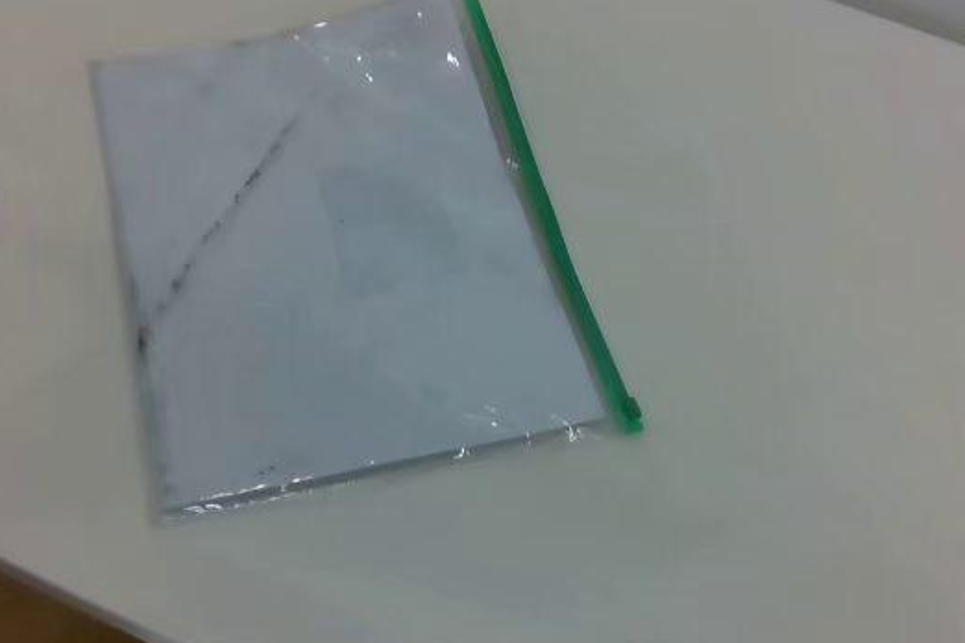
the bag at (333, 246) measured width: 24cm
